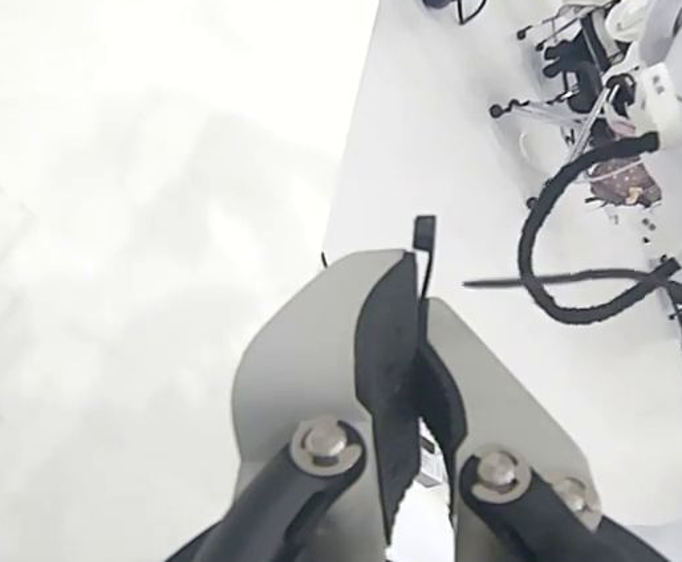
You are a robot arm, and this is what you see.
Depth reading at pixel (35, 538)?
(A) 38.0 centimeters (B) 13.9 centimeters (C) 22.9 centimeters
C
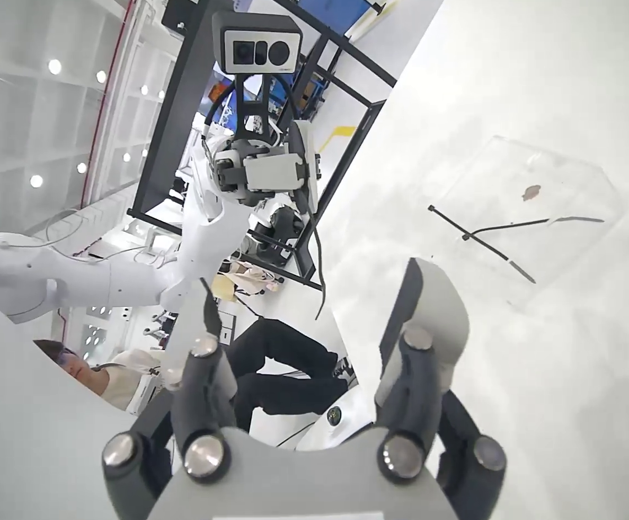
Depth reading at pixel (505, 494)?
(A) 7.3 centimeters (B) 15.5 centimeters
B
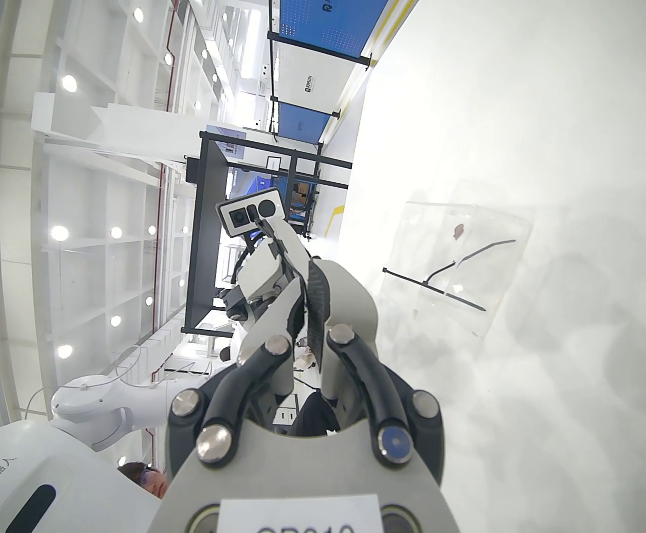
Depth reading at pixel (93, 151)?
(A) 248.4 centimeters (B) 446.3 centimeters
A
